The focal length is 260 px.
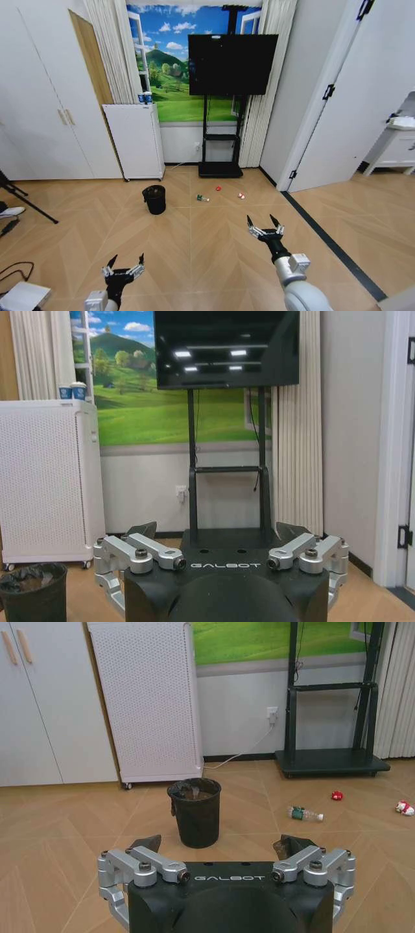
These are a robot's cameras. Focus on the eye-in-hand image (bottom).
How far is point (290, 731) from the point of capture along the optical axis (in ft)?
5.805

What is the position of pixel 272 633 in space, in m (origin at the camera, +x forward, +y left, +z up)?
(1.764, -0.441, 1.029)

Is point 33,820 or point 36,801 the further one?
point 36,801

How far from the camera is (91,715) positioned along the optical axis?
1578 millimetres

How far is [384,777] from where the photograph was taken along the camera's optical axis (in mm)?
1700

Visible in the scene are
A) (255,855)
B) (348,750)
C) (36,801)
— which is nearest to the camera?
(255,855)

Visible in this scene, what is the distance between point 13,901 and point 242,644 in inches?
75.63

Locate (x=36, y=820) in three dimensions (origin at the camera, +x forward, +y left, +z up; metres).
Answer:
(1.496, 1.012, -0.232)

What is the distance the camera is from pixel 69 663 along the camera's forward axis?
1453 millimetres

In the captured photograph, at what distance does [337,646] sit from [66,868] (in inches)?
83.92

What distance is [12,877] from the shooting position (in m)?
1.082

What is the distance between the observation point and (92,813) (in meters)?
1.536

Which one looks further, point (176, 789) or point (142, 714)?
point (142, 714)

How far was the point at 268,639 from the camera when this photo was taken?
1782 millimetres

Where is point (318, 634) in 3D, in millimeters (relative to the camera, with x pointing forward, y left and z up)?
(1752, -757, 1014)

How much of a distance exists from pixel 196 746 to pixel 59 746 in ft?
2.962

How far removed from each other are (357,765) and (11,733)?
7.502ft

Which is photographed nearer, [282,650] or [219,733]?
[282,650]

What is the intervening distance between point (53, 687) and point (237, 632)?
4.088 ft

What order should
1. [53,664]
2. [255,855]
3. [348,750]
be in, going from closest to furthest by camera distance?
[255,855] < [53,664] < [348,750]

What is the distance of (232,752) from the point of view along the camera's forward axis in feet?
7.035

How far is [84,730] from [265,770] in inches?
50.68

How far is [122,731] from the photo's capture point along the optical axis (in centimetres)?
162.3
